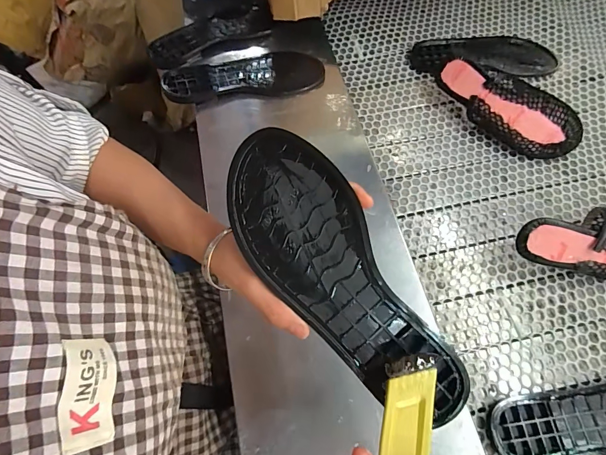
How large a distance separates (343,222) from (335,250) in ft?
0.07

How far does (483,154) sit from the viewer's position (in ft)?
1.80

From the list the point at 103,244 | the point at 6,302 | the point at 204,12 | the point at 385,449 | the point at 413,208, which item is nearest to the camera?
the point at 6,302

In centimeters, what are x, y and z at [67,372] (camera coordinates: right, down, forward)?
(-13.3, 8.3, 20.8)

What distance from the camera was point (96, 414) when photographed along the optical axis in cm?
21.8

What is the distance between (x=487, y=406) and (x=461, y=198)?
0.28 meters

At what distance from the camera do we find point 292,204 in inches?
10.71

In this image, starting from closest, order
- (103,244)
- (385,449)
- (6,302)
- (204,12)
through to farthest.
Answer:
(6,302), (385,449), (103,244), (204,12)

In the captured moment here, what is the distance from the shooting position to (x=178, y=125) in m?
1.52

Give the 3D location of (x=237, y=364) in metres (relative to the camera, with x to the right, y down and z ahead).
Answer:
(-0.073, 0.155, 0.402)

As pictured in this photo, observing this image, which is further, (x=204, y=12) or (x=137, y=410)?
(x=204, y=12)

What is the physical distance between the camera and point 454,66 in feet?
1.82

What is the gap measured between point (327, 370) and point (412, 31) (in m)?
0.64

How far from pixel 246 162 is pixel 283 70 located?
0.41 meters

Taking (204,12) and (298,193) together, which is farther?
(204,12)

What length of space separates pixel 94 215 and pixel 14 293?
7.1 centimetres

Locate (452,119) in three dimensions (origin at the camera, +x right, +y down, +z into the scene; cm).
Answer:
(25.3, -18.1, 58.6)

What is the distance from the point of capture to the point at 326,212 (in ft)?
0.89

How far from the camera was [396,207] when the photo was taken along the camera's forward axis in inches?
20.10

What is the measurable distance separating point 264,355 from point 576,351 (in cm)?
37.8

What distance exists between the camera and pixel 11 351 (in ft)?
0.63

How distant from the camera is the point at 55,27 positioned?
1350 mm

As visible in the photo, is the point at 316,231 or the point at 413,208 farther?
the point at 413,208
